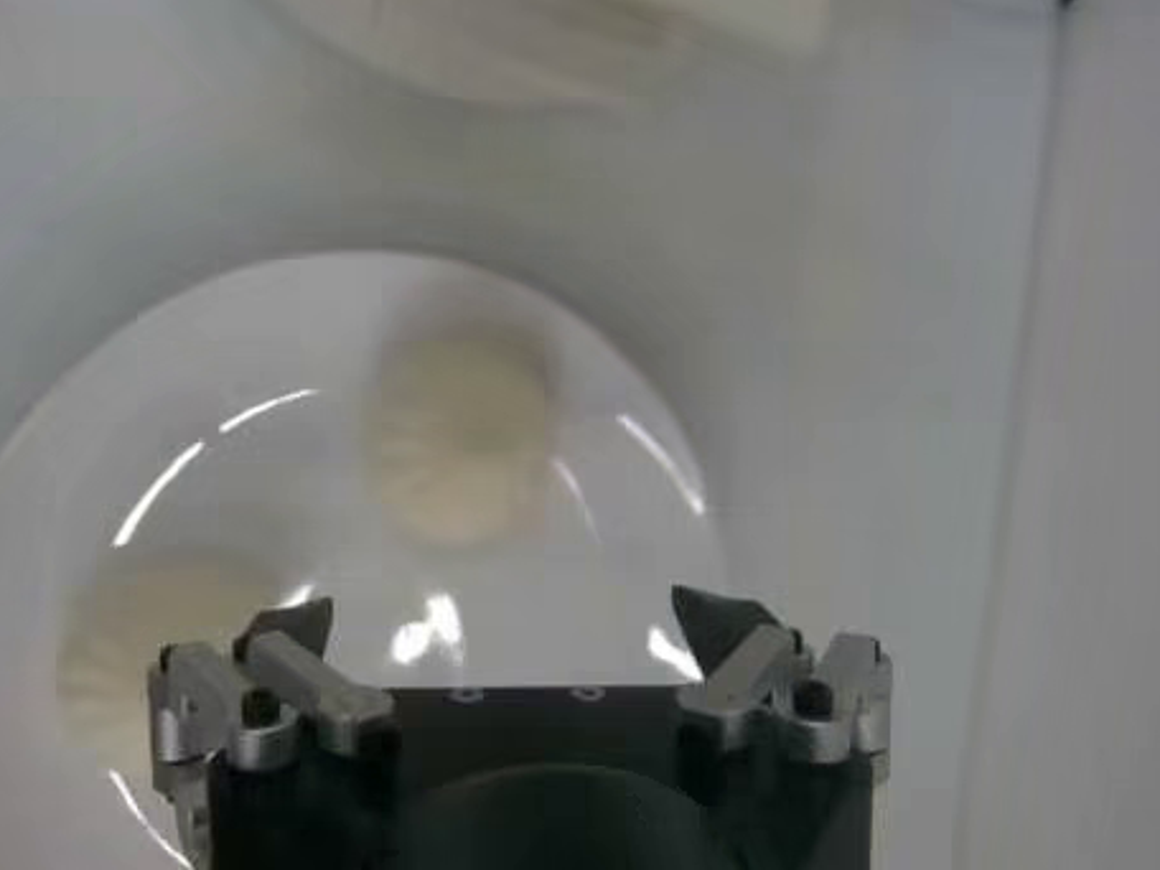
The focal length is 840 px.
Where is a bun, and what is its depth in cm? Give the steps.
Pixel: (461, 433)
Edge pixels: (460, 339), (460, 545)
Size in the image = 545 - 339 = 206 px
Physical size ≈ 8.8 cm
Distance from the camera = focal length · physical size / size in the image = 840 · 8.8 / 206 = 35.9 cm
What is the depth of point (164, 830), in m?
0.325
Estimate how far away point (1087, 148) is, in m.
0.457
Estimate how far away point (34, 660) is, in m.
0.305
